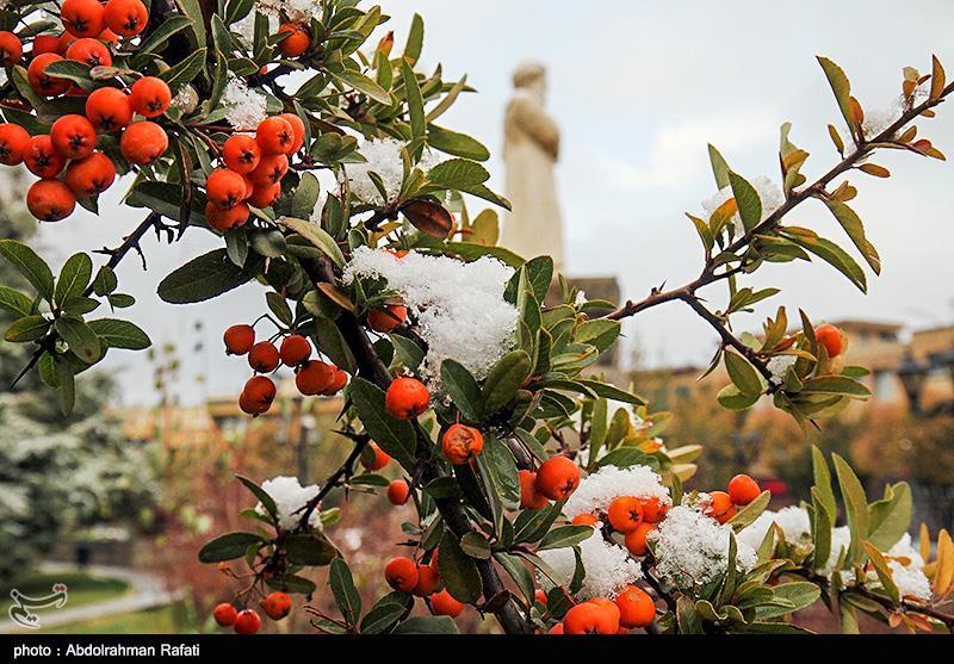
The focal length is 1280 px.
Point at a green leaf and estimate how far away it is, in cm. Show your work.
Position in the image: (853, 507)
Edge pixels: (843, 459), (860, 559)
Span in the image = √((860 - 843)² + (559 - 459)²) = 101 px
Actual span ≈ 2.7 cm
Depth = focal length × actual span / span in the image = 1280 × 2.7 / 101 = 34.2 cm
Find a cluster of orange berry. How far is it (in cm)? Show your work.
Position in the image: (276, 358)
Edge pixels: (225, 352), (346, 384)
Span in the image = √((346 - 225)² + (384 - 352)²) = 125 px
Actual span ≈ 2.9 cm
Depth = focal length × actual span / span in the image = 1280 × 2.9 / 125 = 29.7 cm
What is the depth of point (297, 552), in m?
0.340
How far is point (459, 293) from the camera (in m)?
0.281
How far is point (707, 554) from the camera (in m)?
0.292
